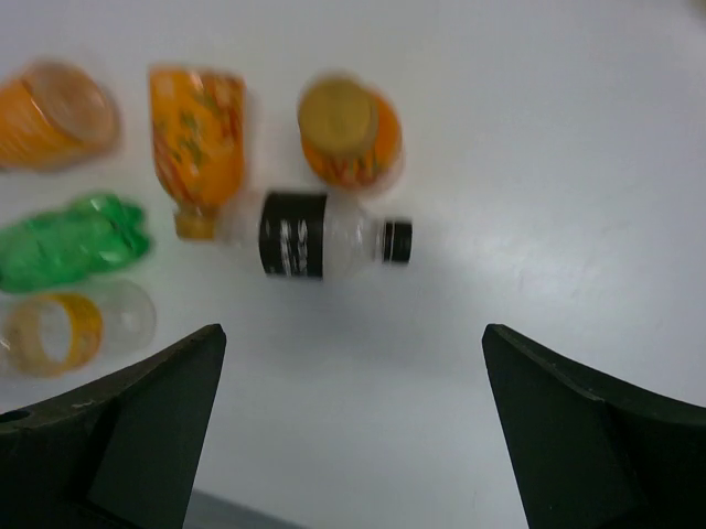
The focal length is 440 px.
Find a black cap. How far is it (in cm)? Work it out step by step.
Pixel: (398, 230)
Edge pixels: (397, 220), (397, 262)
Span in the image = 262 − 220 = 42 px
Physical span ≈ 2.9 cm
Distance from the camera = focal length × physical span / span in the image = 440 × 2.9 / 42 = 30.4 cm
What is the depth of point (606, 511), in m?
0.08
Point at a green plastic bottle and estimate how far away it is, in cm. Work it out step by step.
Pixel: (96, 236)
Edge pixels: (60, 211), (80, 279)
Span in the image = √((80 − 60)² + (279 − 211)²) = 71 px
Physical span ≈ 5.3 cm
Distance from the camera = focal length × physical span / span in the image = 440 × 5.3 / 71 = 32.8 cm
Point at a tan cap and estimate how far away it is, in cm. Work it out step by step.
Pixel: (337, 109)
Edge pixels: (298, 115), (376, 115)
Span in the image = 376 − 298 = 78 px
Physical span ≈ 3.9 cm
Distance from the camera = focal length × physical span / span in the image = 440 × 3.9 / 78 = 22.0 cm
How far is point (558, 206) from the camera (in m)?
0.31
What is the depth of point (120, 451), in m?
0.09
